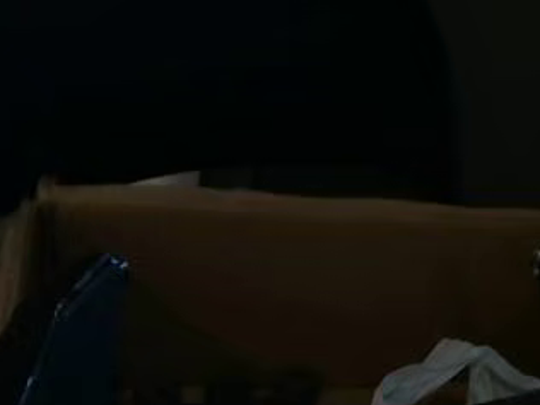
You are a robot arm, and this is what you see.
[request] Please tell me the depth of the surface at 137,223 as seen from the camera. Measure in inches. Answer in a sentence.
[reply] The camera is 17.8in from the surface at 137,223.
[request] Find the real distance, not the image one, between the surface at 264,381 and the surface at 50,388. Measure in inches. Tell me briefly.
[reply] Close to 19.5in.
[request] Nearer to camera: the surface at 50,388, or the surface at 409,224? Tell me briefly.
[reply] the surface at 50,388
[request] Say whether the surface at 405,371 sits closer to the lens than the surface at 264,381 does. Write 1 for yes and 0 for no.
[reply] 1
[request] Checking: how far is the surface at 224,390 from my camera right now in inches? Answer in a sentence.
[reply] Its depth is about 21.5in.
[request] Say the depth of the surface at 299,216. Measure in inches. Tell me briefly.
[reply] 18.8in from the camera.
